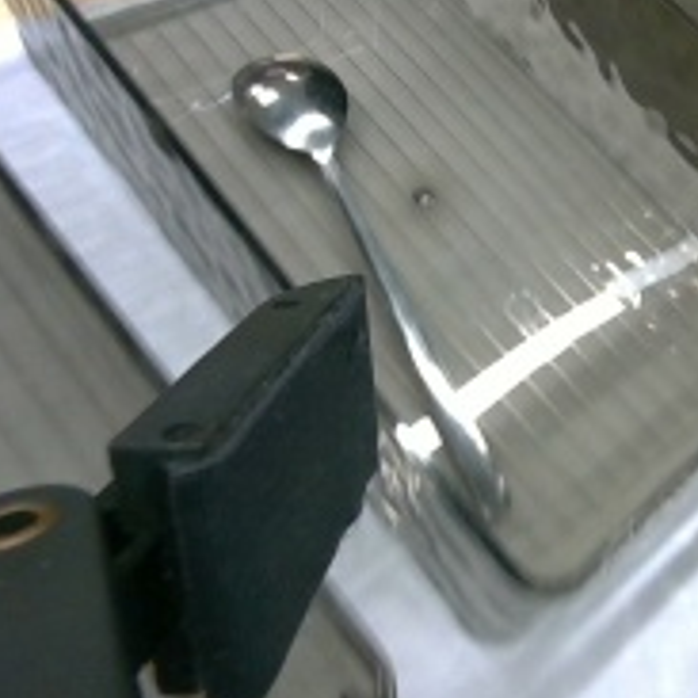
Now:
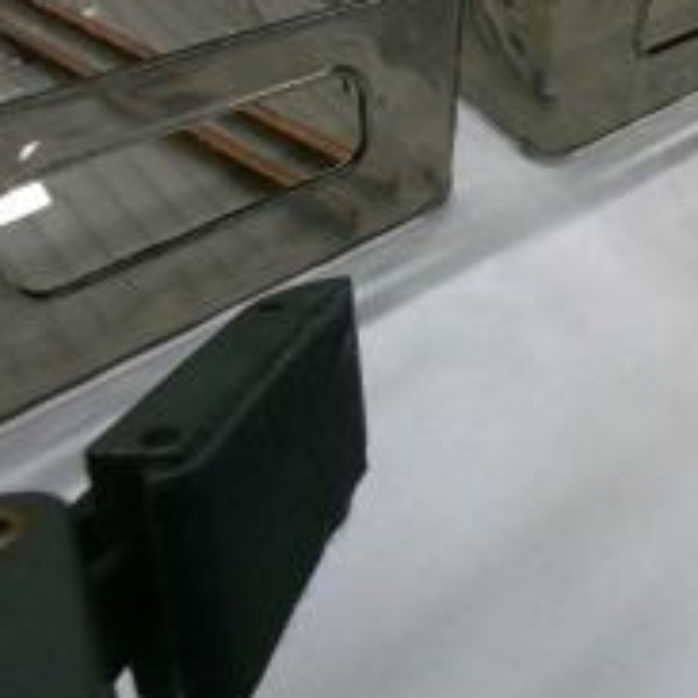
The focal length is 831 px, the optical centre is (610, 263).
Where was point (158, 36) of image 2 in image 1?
out of view
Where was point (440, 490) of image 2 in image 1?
out of view
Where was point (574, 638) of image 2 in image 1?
out of view
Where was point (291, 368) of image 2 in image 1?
on the gripper
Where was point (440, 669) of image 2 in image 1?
out of view
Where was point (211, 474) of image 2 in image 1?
on the gripper
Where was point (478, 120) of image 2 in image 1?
[410, 564]
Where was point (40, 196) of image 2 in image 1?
out of view
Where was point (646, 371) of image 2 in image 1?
out of view
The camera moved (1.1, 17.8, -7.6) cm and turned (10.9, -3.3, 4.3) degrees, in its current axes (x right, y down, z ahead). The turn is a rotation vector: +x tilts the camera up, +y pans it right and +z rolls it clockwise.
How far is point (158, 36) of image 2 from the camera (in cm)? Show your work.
Match in image 1: out of view, so can't triangulate
Depth ≈ 28.6 cm
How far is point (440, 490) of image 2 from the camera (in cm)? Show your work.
Match in image 1: out of view, so can't triangulate
Depth ≈ 18.9 cm
